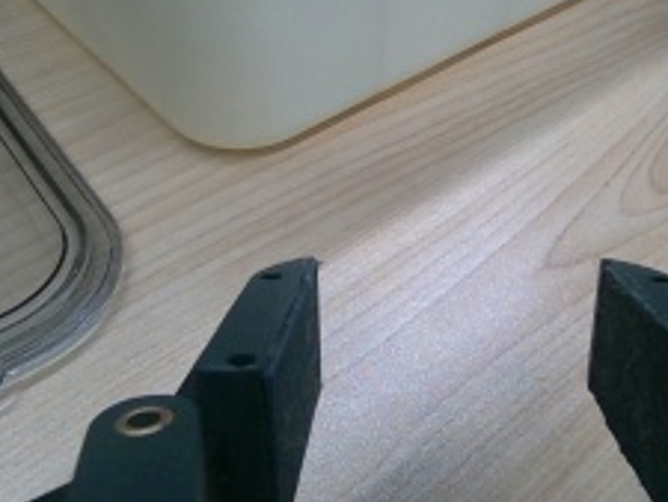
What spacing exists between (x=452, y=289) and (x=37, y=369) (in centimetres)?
9.4

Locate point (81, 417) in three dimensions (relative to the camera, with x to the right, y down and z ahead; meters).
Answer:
(-0.051, 0.034, 0.135)

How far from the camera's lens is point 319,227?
0.168 metres

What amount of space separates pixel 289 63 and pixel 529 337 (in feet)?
0.298

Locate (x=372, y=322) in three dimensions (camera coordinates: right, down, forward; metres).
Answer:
(0.009, 0.016, 0.148)

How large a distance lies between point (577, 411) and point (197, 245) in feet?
0.323

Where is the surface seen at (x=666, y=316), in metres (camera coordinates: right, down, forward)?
(0.043, 0.008, 0.079)

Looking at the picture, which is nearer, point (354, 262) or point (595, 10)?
point (354, 262)

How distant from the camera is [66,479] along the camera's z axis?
0.413ft

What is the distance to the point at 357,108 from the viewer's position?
20.2 cm

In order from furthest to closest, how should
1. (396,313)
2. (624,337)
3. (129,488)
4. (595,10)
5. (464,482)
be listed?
(595,10), (396,313), (464,482), (624,337), (129,488)

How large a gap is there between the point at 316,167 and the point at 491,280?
0.197 feet

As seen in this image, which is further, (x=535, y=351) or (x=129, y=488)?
(x=535, y=351)

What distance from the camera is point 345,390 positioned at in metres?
0.136

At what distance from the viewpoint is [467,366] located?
139 millimetres

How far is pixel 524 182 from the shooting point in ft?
0.584

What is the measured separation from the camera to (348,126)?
7.72 inches

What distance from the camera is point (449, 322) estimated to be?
147 mm

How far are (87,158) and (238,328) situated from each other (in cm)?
12.6

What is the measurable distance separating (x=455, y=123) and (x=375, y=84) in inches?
1.06

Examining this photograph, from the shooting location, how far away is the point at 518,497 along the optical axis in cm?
11.9

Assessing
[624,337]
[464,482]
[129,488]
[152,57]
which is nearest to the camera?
[129,488]
